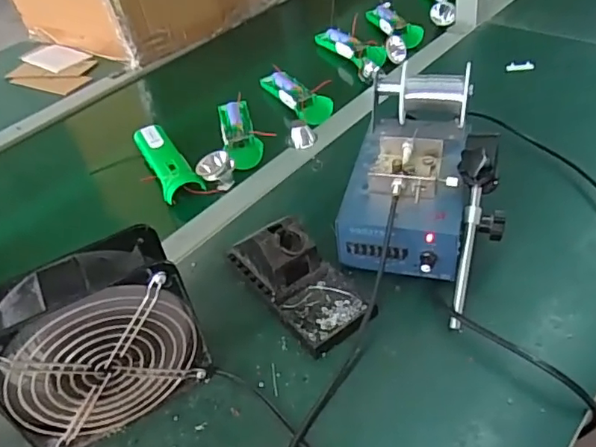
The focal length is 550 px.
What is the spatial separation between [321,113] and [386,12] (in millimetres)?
242

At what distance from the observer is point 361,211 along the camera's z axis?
508 millimetres

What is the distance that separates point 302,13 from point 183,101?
0.999 ft

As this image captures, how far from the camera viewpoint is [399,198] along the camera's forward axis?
49.6 centimetres

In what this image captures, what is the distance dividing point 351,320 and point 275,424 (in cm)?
11.2

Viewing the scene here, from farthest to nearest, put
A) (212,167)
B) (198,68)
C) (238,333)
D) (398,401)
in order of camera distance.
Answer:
(198,68)
(212,167)
(238,333)
(398,401)

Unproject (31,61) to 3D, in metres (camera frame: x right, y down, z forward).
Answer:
(-0.473, -0.287, 0.971)

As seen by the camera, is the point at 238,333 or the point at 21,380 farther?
the point at 238,333

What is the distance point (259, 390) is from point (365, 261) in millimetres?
156

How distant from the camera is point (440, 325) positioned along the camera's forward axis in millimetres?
494

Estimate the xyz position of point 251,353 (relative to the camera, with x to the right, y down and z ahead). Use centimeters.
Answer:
(-4.2, 11.8, 49.7)

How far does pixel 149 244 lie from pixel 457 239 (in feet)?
0.86

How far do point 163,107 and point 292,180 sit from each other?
0.42 meters

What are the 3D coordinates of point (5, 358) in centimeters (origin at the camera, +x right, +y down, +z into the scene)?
(-19.4, 9.0, 36.3)

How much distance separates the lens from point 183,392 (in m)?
0.47

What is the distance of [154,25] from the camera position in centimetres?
87.6

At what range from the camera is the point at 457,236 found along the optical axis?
0.48 m

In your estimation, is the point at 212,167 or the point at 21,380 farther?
the point at 212,167

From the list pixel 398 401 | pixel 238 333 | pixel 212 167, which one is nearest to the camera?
pixel 398 401

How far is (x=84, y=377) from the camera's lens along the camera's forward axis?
404mm

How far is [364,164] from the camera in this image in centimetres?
55.3

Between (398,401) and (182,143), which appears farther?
(182,143)

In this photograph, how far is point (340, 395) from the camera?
45.5 centimetres
